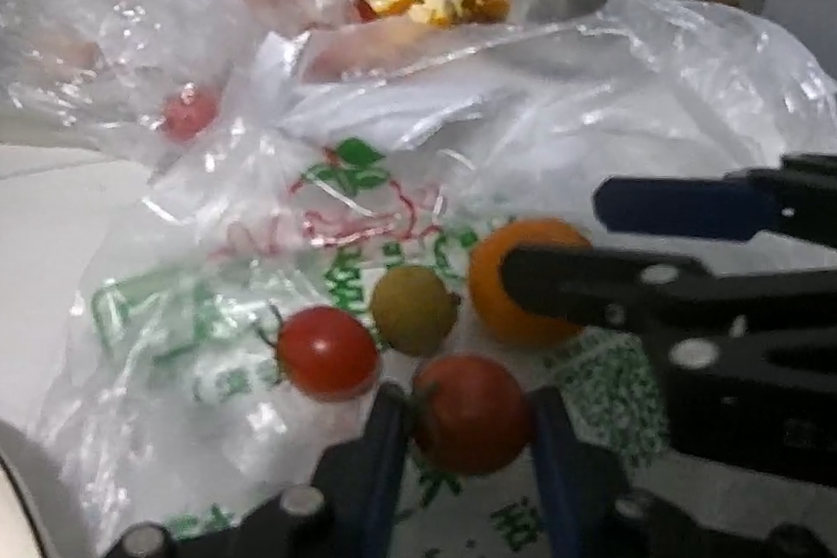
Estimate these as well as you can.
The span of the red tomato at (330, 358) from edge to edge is three centimetres.
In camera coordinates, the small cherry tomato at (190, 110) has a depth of twenty-one centimetres.
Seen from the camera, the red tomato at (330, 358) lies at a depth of fourteen centimetres.
